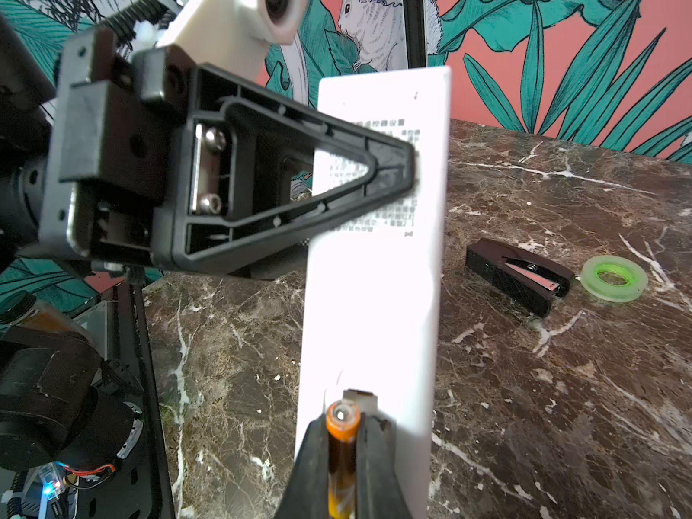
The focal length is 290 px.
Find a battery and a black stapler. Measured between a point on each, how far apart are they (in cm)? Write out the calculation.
Battery: at (342, 427), depth ≈ 8.1 cm
Black stapler: at (516, 273), depth ≈ 30.6 cm
Offset in the image plane ≈ 18.9 cm
Depth offset = 30.6 − 8.1 = 22.5 cm
Distance = √(offset in the image plane² + depth offset²) = √(18.9² + 22.5²) = 29.4 cm
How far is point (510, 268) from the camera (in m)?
0.312
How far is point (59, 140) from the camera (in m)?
0.083
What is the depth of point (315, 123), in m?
0.103
